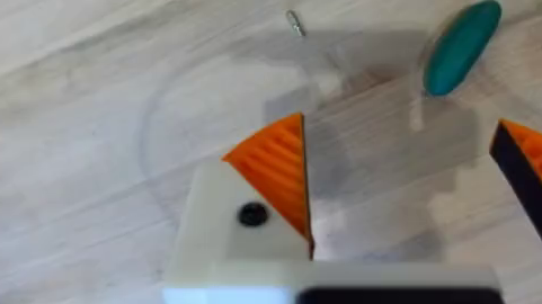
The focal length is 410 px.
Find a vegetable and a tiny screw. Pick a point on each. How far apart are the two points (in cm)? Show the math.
Vegetable: at (461, 46), depth ≈ 32.9 cm
Tiny screw: at (294, 23), depth ≈ 36.1 cm
Difference in the image plane ≈ 13.7 cm
Depth difference = 36.1 - 32.9 = 3.2 cm
Total distance = √(difference in the image plane² + depth difference²) = √(13.7² + 3.2²) = 14.1 cm
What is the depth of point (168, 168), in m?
0.377
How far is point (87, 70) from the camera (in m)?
0.373
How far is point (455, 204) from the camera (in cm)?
36.7
